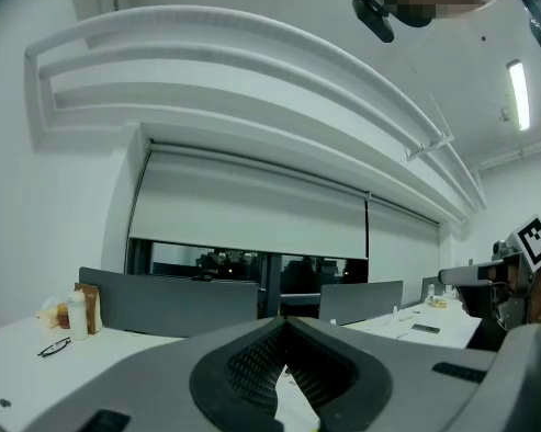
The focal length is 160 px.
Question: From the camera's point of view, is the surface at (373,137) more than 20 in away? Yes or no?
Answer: Yes.

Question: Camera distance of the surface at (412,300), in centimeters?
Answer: 133.1 cm.

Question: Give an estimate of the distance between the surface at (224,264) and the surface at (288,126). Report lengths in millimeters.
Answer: 1010 mm.

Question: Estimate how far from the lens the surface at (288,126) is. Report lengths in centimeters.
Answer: 104.5 cm.

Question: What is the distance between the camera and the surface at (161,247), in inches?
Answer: 39.5 in.

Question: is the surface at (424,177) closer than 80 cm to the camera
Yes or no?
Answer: No.

